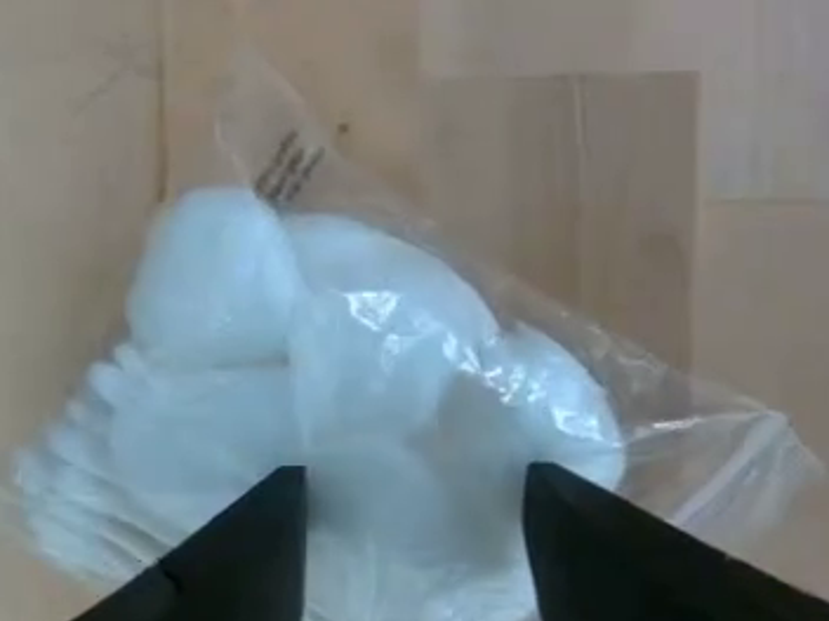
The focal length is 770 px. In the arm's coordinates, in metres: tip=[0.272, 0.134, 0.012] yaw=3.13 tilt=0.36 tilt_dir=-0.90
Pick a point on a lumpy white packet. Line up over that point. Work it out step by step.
Lumpy white packet: at (340, 382)
Where the gripper would land: (433, 502)
Offset right in the image ≈ -0.013 m
Offset up in the image ≈ 0.018 m
Image right, in the arm's axes = (cos(yaw), sin(yaw)) = (cos(3.13), sin(3.13)) = (-1.000, 0.012)
Image up, in the arm's axes = (-sin(yaw), cos(yaw)) = (-0.012, -1.000)
Move = offset right · image right + offset up · image up = -0.013 · (-1.000, 0.012) + 0.018 · (-0.012, -1.000) = (0.013, -0.018) m
Goal = tip + move = (0.272, 0.134) + (0.013, -0.018) = (0.285, 0.116) m
Distance to move = √(0.013² + (-0.018)²) = 0.022 m
Lined up to begin with (within 0.02 m)? 0.022 ≥ 0.02, so no
